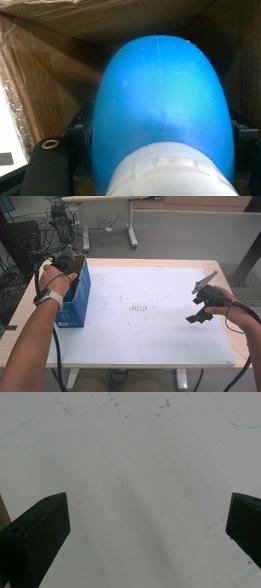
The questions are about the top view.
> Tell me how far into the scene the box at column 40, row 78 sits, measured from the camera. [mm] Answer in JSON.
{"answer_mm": 79}
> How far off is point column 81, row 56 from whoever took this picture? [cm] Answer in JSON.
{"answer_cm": 12.9}
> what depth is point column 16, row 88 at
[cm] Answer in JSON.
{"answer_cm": 6.5}
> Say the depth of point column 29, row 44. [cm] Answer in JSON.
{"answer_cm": 7.4}
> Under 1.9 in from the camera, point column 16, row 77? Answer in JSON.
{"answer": false}
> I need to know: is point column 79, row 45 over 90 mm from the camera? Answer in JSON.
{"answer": true}
